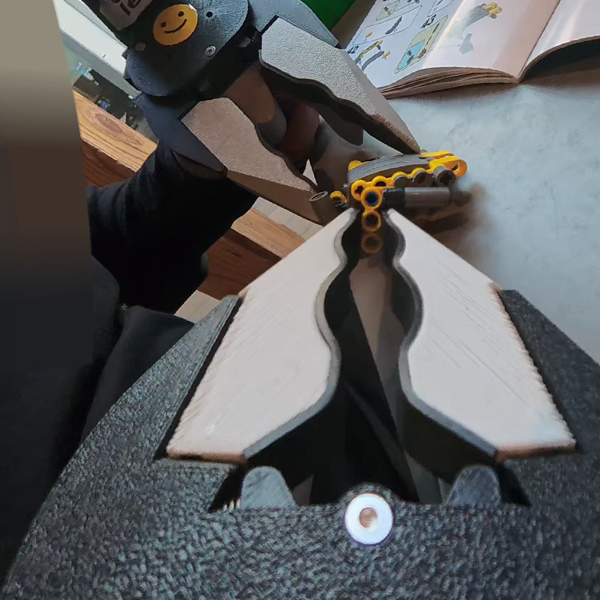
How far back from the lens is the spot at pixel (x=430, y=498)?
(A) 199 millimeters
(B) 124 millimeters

B

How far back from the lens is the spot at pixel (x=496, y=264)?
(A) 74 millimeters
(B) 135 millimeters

B

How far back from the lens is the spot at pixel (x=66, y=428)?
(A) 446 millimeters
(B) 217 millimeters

B

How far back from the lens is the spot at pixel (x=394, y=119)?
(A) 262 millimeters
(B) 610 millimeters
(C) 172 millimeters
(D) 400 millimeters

C

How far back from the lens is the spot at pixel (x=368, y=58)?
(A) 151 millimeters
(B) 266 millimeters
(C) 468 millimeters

B

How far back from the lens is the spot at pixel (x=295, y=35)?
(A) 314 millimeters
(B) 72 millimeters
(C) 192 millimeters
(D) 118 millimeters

C

